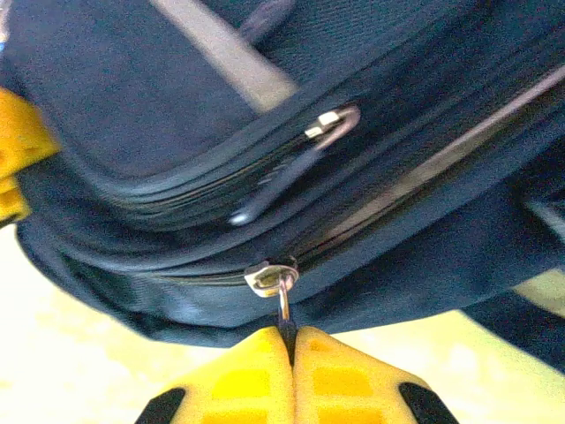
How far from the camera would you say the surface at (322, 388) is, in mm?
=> 65 mm
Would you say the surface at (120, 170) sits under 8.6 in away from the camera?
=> yes
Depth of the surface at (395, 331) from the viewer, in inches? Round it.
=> 7 in
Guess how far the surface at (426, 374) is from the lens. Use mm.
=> 167 mm
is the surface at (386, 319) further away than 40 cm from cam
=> no
